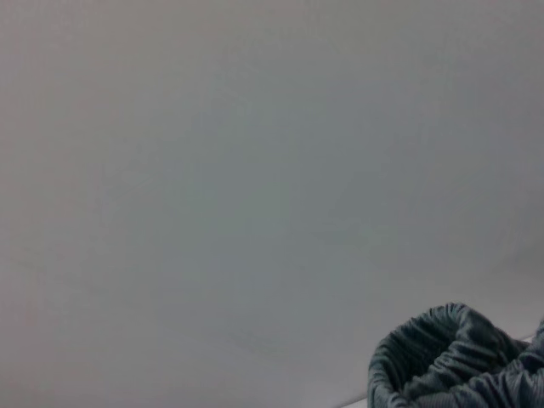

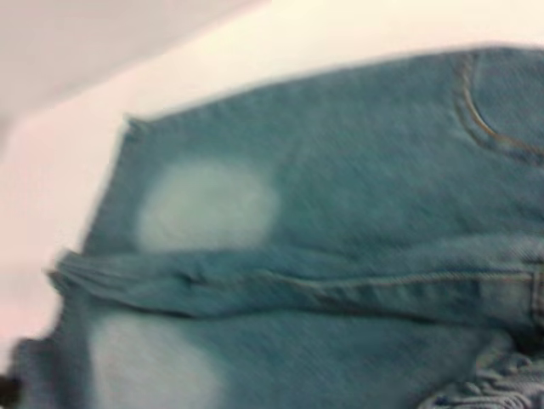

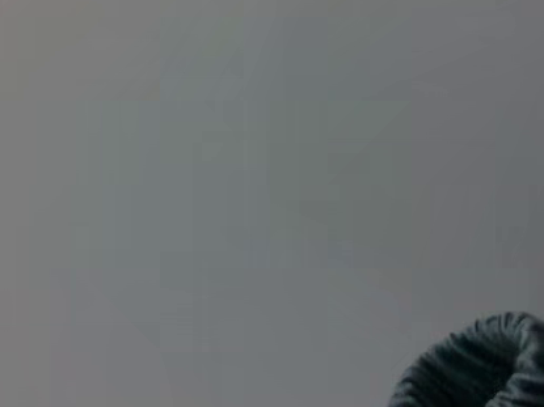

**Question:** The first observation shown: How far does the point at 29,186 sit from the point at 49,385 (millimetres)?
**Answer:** 487

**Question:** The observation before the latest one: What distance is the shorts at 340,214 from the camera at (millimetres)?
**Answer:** 335

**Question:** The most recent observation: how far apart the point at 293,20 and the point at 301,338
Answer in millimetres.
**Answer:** 158

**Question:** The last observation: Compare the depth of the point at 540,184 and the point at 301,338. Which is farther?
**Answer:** point at 301,338

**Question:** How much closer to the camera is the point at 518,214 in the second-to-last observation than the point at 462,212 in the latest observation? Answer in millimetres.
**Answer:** 54

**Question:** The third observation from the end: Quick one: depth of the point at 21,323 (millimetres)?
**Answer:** 572

